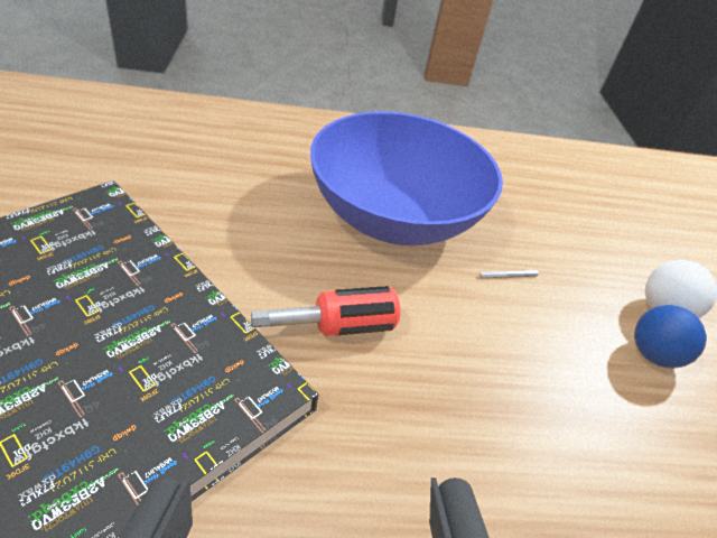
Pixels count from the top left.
Guess how far the screwdriver at (341, 312) is from the lens. Tell me briefly.
31.3 cm.
Range to the ball at (670, 336)? Tell me briefly.
About 32.7 cm.
distance from camera to the surface at (702, 481)? Tell me briefly.
Roughly 29.7 cm from the viewpoint.
I'd like the distance from the camera to the surface at (614, 121). Tell me briefly.
Depth: 207.4 cm.
I'm trying to figure out if the bowl at (403, 176) or the book at (121, 369) is closer to the camera. Which? Tell me briefly.
The book is closest.
Of the surface at (224, 127) and the surface at (315, 71), which is a longer way from the camera? Tell me briefly.
The surface at (315, 71) is further away.
in the picture how much farther away the surface at (292, 73) is than the surface at (308, 281)
Tell me briefly.
162.3 cm, approximately.
